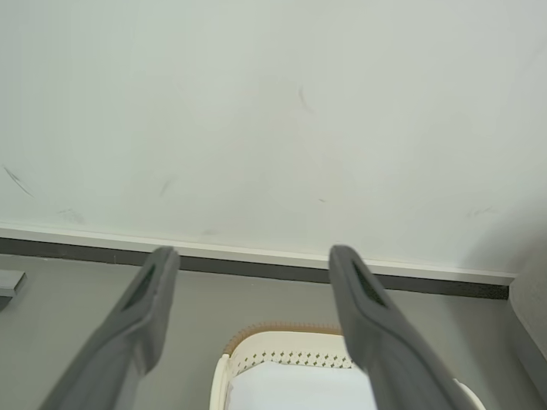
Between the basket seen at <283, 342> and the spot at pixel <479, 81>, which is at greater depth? The spot at pixel <479, 81>
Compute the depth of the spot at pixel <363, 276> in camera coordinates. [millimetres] 93 mm
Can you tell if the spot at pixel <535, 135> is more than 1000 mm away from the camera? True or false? False
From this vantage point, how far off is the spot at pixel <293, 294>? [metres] 0.761 m
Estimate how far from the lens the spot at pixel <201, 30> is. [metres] 0.535 m
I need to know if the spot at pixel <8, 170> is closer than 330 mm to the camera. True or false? False
